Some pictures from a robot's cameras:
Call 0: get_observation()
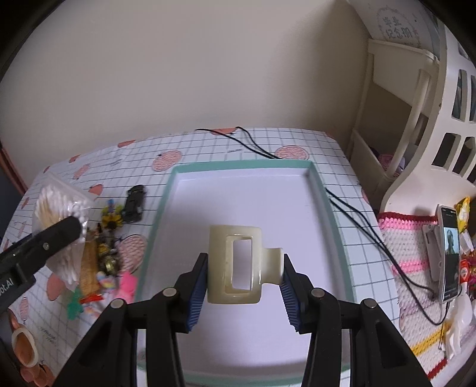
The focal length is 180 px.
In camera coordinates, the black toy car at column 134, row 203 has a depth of ten inches.
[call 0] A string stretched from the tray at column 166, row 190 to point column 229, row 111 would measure eleven inches.
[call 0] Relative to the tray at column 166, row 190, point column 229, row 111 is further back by six inches.
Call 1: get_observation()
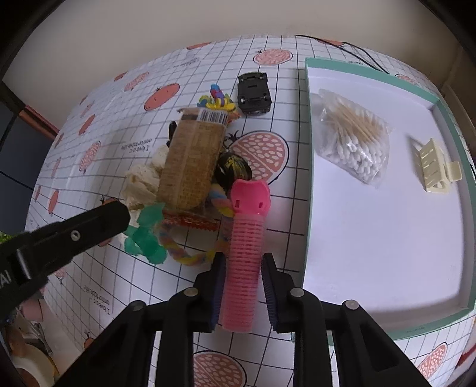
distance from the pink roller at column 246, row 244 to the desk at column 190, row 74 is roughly twelve inches
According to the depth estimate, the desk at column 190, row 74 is ten inches from the camera.
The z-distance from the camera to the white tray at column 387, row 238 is five inches.
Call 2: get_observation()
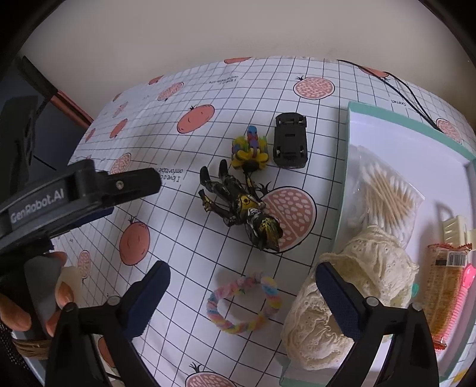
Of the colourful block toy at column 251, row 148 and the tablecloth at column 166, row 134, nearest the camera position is the colourful block toy.
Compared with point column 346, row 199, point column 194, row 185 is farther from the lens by three inches.
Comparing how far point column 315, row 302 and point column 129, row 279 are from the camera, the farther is point column 129, row 279.
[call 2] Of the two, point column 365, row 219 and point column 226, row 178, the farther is point column 226, row 178.
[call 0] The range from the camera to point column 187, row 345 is six inches.
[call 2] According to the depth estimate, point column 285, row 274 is six inches from the camera.
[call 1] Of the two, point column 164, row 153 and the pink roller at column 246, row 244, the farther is point column 164, row 153.
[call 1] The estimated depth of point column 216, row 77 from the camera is nine inches.
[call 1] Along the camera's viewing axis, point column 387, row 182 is five inches out.
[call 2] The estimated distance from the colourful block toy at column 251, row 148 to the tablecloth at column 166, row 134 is eight inches.
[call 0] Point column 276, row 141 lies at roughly fifteen inches from the camera.
